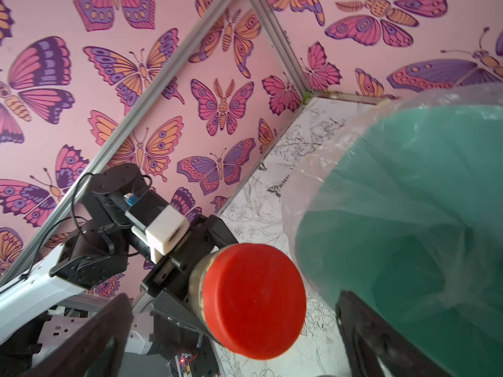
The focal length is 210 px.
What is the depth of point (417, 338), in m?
0.309
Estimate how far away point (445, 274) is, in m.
0.314
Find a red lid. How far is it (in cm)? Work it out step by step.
Pixel: (254, 293)
Opposite edges: (203, 301), (306, 301)
Apparent size = 306 - 203 = 103 px
Physical size ~ 6.9 cm
Depth = focal length * physical size / apparent size = 210 * 6.9 / 103 = 14.1 cm
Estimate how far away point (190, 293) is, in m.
0.214
